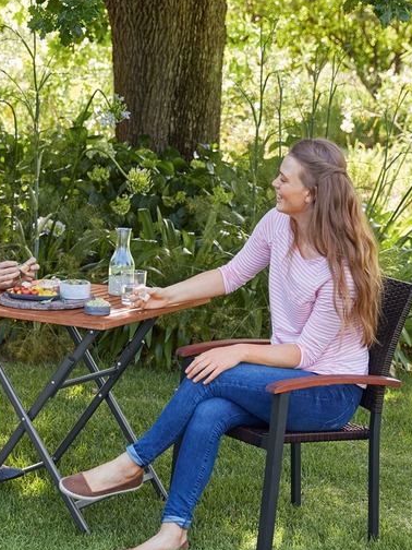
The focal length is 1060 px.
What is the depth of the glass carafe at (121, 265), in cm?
384.0
